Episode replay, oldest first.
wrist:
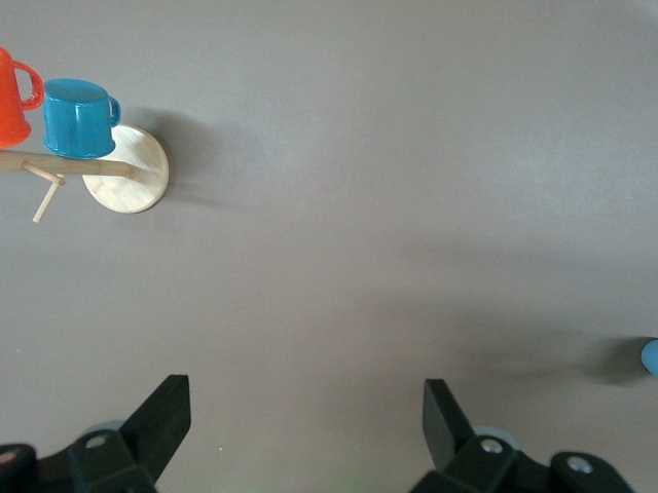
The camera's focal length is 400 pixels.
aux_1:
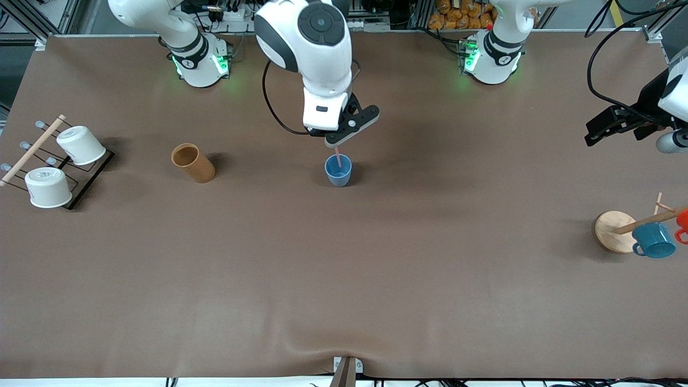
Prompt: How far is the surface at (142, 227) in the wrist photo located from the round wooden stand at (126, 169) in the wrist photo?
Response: ~0.089 m

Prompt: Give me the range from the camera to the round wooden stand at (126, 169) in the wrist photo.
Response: The round wooden stand at (126, 169) in the wrist photo sits about 0.579 m away.

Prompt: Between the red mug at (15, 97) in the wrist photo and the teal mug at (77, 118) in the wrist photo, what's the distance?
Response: roughly 0.099 m

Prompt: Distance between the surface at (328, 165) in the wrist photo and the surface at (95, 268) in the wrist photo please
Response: Straight line: 0.403 m.

